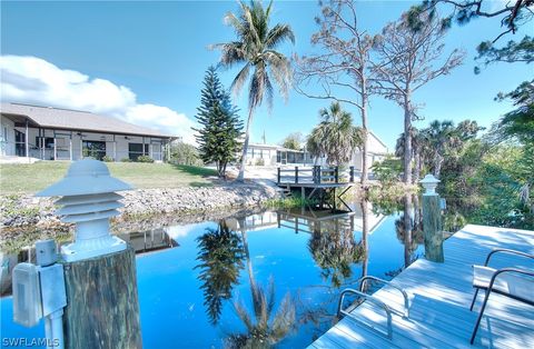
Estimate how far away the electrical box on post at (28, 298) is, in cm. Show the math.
Endpoints: (26, 262), (27, 327)
True size: about 24.5 cm
Apparent size = sqrt((27 - 26)^2 + (327 - 262)^2) = 65 px
Focal length: about 240 px
Depth = focal length * true size / apparent size = 240 * 24.5 / 65 = 90.5 cm
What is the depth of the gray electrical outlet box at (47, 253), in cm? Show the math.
Endpoints: (46, 239), (46, 266)
True size: about 10.4 cm
Apparent size = 266 - 239 = 27 px
Depth = focal length * true size / apparent size = 240 * 10.4 / 27 = 92.4 cm
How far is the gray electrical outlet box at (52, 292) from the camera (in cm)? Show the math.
Endpoints: (50, 265), (54, 312)
True size: about 18.2 cm
Apparent size = sqrt((54 - 50)^2 + (312 - 265)^2) = 47 px
Depth = focal length * true size / apparent size = 240 * 18.2 / 47 = 92.9 cm
